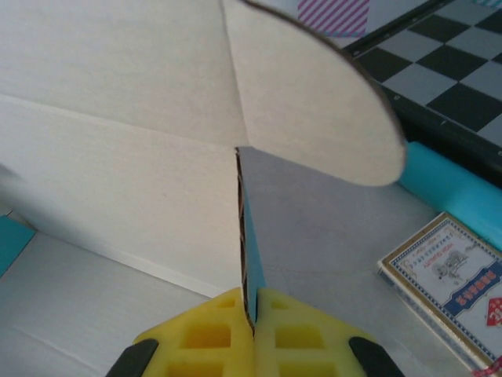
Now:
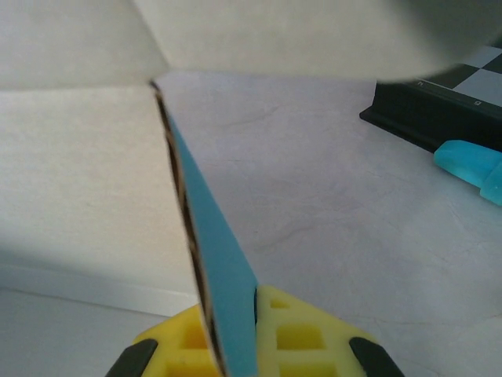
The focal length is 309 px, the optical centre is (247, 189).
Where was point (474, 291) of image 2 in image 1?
[360, 251]
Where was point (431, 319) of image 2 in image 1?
[322, 269]
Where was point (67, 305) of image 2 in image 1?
[65, 249]
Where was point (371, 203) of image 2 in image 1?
[303, 180]
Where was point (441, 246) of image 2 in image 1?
[347, 216]
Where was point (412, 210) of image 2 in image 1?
[334, 186]
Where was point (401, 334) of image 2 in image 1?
[297, 279]
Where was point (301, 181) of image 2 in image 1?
[252, 159]
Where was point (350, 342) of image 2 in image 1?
on the gripper
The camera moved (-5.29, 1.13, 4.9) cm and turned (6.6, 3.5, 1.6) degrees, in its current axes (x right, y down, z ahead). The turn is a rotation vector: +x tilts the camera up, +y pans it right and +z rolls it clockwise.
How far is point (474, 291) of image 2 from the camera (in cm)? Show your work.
Match in image 1: (360, 251)
Lens distortion: small
Corrected for the turn = (360, 251) rotated by (-6.6, -3.5, -1.6) degrees = (344, 284)
Disparity in x = 344 - 474 = -130 px
Pixels from centre = 344 - 247 = 97 px
Depth = (focal length * move right - pixels from centre * move ahead) / disparity = (309 * (-5.29) - 97 * 4.9) / (-130) = (-1634.61 - 475.3) / (-130) = -2109.91 / (-130) = 16.2 cm
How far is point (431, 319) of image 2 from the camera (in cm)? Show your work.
Match in image 1: (322, 269)
Lens distortion: small
Corrected for the turn = (322, 269) rotated by (-6.6, -3.5, -1.6) degrees = (307, 305)
Disparity in x = 307 - 431 = -124 px
Pixels from centre = 307 - 247 = 60 px
Depth = (focal length * move right - pixels from centre * move ahead) / disparity = (309 * (-5.29) - 60 * 4.9) / (-124) = (-1634.61 - 294) / (-124) = -1928.61 / (-124) = 15.6 cm
